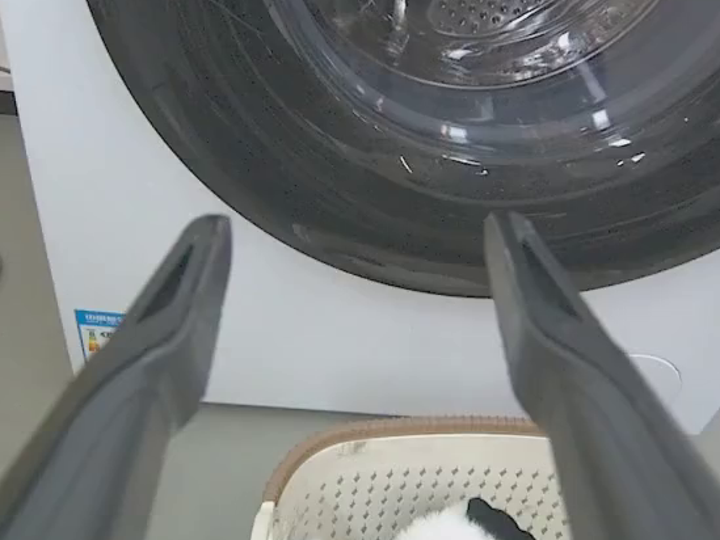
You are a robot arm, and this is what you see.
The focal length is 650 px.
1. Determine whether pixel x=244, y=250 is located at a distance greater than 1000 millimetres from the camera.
Nope.
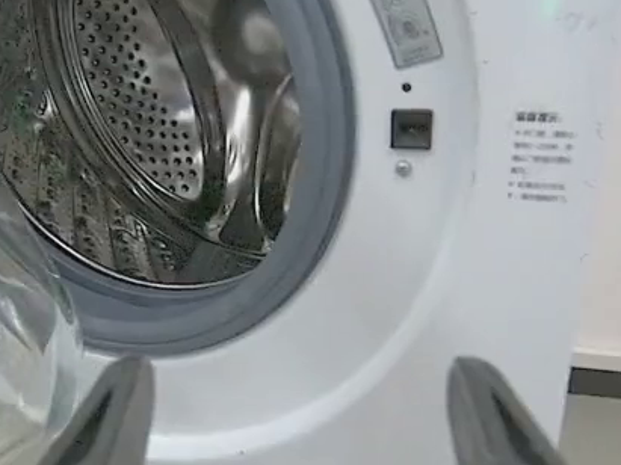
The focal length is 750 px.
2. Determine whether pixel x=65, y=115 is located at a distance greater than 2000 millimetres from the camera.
Nope.
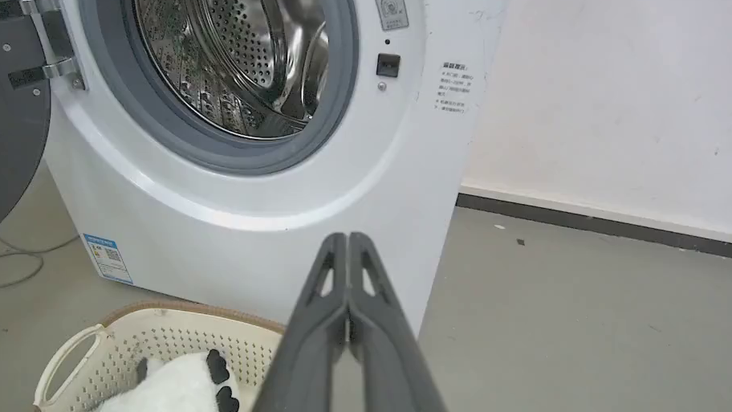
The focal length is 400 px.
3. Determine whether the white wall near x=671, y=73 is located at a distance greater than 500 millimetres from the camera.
Yep.
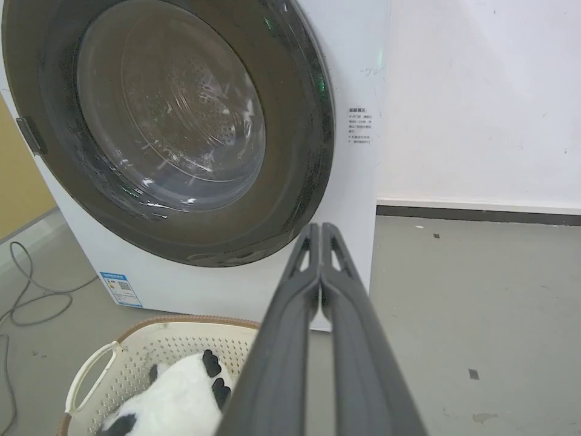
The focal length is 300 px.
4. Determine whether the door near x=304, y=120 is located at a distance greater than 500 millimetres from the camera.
Nope.
